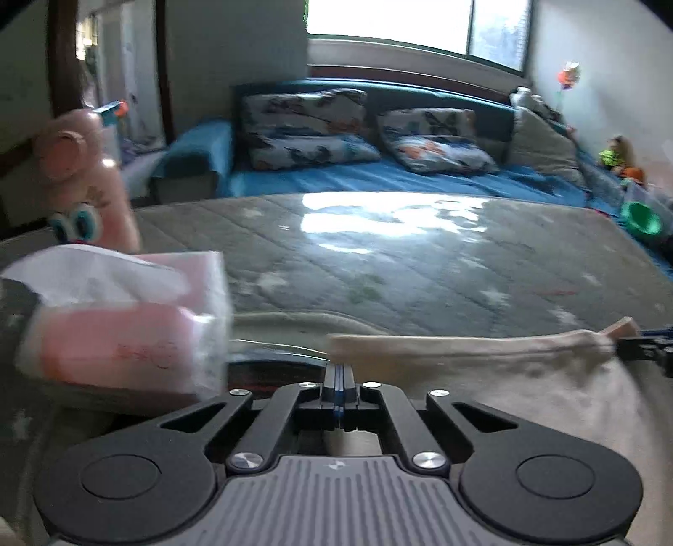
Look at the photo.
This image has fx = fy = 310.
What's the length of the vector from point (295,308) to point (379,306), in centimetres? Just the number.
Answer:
5.9
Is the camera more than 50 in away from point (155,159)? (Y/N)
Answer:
Y
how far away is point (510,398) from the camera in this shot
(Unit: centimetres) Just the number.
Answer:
16.2
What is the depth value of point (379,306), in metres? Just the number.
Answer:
0.222
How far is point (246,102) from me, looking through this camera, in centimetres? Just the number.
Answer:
125.8
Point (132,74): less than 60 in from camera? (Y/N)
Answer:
N
